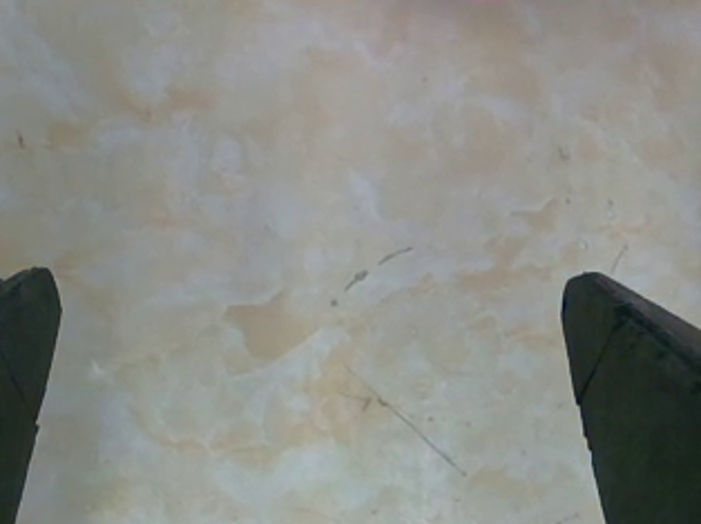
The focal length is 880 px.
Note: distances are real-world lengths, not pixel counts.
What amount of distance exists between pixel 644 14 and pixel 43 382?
0.427 metres

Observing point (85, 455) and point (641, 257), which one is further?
point (641, 257)

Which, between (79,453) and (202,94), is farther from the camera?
(202,94)

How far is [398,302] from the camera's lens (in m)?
0.413

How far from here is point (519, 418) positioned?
42.5 centimetres

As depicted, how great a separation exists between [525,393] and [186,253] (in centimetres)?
17.5

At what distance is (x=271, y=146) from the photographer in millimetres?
401

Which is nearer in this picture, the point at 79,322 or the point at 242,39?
the point at 79,322

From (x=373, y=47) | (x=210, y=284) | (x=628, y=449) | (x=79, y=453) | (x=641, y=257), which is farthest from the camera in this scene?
(x=641, y=257)

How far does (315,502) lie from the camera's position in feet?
1.279

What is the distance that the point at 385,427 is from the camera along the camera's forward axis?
0.404 meters

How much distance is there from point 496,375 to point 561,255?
0.070m

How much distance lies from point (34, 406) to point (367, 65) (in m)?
0.313

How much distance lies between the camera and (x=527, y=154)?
0.444 meters

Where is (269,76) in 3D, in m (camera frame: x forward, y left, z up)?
(0.404, 0.038, 0.087)

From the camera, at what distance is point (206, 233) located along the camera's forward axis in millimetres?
387

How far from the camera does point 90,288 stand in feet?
1.209

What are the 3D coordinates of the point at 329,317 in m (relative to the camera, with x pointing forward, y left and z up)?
(0.401, 0.010, -0.025)

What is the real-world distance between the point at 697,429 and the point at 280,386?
29.9cm

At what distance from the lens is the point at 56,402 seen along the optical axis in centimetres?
36.0

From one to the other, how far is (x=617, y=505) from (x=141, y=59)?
31.5 cm

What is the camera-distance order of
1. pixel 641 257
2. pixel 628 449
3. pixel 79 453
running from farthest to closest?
1. pixel 641 257
2. pixel 79 453
3. pixel 628 449

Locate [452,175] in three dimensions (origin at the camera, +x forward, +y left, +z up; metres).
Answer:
(0.429, -0.049, 0.043)
